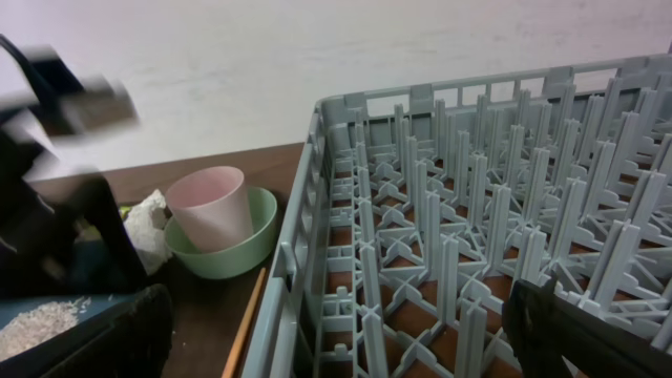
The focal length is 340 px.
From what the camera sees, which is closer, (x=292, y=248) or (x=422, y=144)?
(x=292, y=248)

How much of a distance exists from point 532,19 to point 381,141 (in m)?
0.30

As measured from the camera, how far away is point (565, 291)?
257 mm

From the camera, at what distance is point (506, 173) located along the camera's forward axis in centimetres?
38.6

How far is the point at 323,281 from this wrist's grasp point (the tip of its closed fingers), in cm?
20.9

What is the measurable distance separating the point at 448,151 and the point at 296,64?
0.917ft

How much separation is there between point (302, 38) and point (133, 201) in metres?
0.37

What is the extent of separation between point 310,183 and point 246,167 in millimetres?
279

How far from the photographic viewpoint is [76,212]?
17.1cm

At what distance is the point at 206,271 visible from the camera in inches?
12.70

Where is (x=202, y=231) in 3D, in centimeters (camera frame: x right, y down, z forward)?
(-12.0, 4.0, 31.2)

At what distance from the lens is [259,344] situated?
16.0 cm

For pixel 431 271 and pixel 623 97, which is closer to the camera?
pixel 431 271

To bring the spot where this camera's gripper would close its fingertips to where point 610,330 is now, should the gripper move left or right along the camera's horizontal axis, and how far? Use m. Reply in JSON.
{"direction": "right", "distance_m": 0.054}

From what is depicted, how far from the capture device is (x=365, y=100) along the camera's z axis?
0.50 metres

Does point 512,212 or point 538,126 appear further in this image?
point 538,126

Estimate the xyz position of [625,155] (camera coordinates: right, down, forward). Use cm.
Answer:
(29.5, -3.2, 34.0)

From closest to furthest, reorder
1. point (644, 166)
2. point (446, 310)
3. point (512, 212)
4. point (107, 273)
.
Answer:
point (107, 273)
point (446, 310)
point (512, 212)
point (644, 166)

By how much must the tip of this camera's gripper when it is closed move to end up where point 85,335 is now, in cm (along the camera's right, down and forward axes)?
(-4.8, -0.6, -3.0)

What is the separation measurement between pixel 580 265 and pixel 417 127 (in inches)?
11.48

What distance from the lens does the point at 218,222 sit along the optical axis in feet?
1.01

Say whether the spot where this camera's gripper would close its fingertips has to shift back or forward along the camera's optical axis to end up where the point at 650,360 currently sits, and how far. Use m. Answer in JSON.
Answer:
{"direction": "back", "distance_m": 0.039}

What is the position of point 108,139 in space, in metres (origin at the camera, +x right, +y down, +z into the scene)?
(-0.412, -0.089, 0.620)

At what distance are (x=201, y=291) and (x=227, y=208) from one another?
93 mm

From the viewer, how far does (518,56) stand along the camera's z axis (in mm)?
550

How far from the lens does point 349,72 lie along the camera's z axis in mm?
563

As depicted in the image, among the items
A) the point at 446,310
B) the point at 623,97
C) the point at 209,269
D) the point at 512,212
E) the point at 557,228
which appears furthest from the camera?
the point at 623,97
